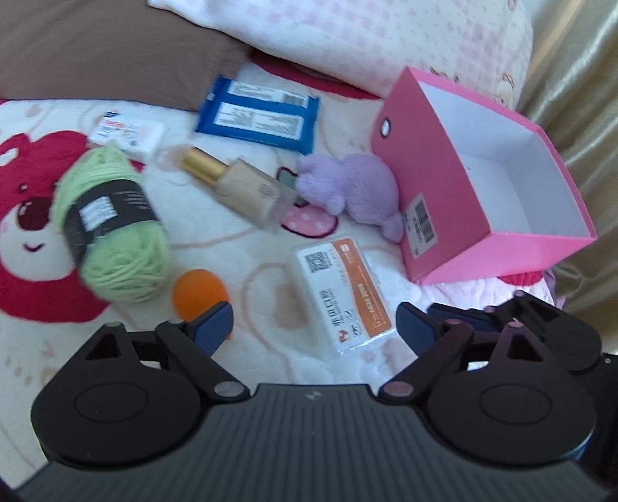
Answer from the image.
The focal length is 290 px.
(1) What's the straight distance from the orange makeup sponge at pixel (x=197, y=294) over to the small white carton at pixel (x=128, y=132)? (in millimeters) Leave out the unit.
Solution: 183
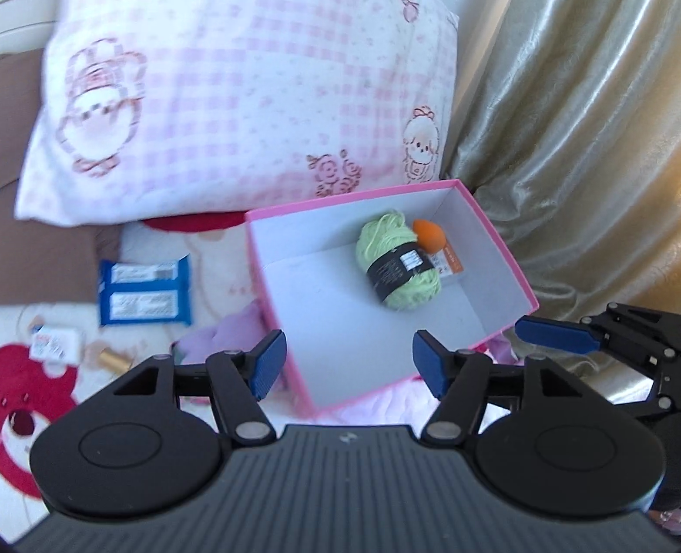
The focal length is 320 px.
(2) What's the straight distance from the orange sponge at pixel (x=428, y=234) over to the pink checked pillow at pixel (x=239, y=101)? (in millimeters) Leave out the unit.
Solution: 287
